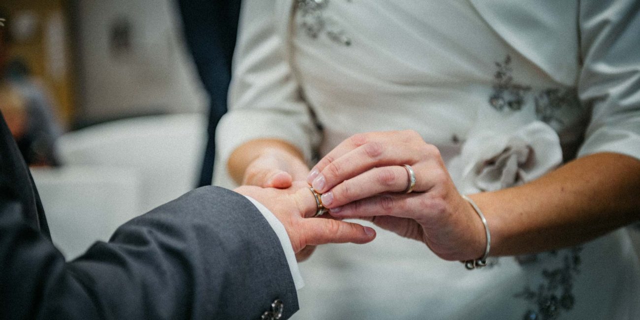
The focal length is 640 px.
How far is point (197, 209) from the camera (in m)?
0.416
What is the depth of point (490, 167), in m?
0.560
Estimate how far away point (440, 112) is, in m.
0.582
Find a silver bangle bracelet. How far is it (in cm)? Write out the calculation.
Pixel: (488, 239)
Edges: (473, 200), (479, 267)
Apparent span = √((479 - 473)² + (267 - 200)²) = 67 px
Actual span ≈ 5.5 cm
Distance = focal length × actual span / apparent span = 640 × 5.5 / 67 = 52.5 cm
